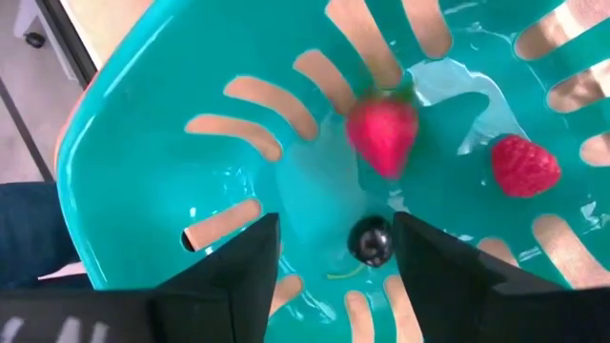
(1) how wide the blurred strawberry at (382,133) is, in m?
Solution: The blurred strawberry at (382,133): about 0.035 metres.
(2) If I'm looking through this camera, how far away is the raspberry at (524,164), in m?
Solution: I'd say 0.132 metres.
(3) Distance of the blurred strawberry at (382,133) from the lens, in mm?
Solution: Somewhere near 148 millimetres.
